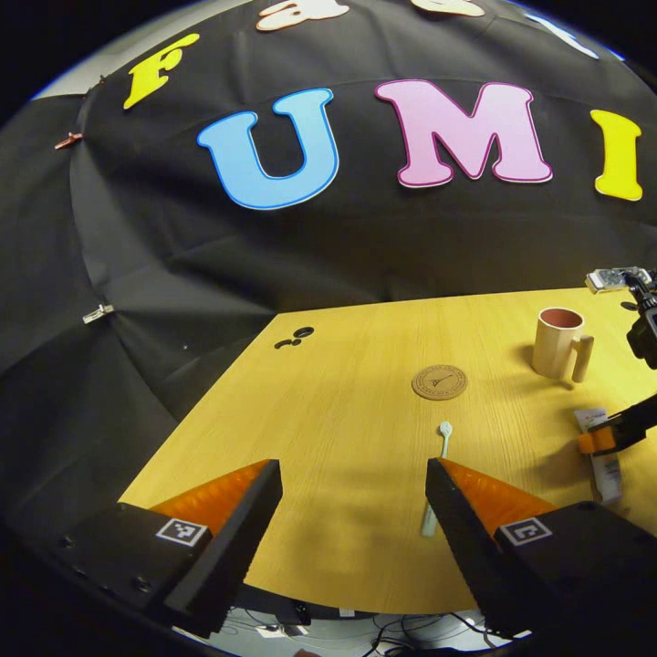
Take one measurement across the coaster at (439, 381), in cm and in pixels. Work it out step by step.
Real span ≈ 9.1 cm
Opposite edges: (411, 382), (466, 382)
Span in the image = 466 - 411 = 55 px
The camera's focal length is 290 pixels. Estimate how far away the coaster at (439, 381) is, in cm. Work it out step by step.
Depth = focal length * real span / span in the image = 290 * 9.1 / 55 = 48.0 cm
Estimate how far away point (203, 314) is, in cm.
73.2
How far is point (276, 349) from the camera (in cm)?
64.8
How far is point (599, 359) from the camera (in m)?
0.399
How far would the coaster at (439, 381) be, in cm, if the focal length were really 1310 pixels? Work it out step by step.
Depth = focal length * real span / span in the image = 1310 * 9.1 / 55 = 216.7 cm
